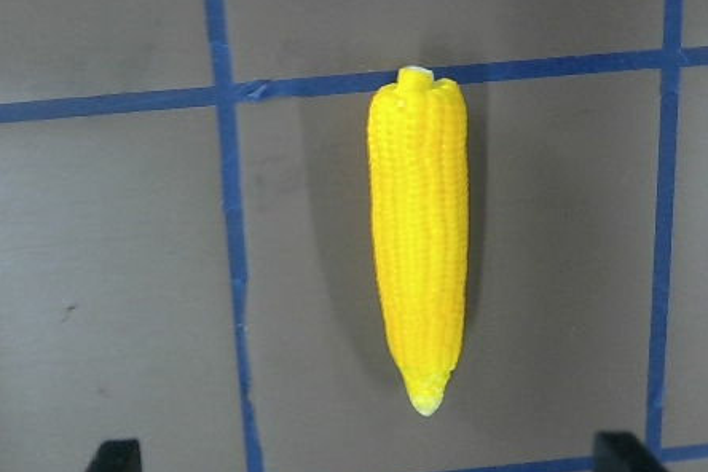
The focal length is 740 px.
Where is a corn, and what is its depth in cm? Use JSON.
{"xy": [416, 112], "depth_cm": 34.3}
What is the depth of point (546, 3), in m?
0.38
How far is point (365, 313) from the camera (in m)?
0.41
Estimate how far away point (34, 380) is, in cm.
41.4
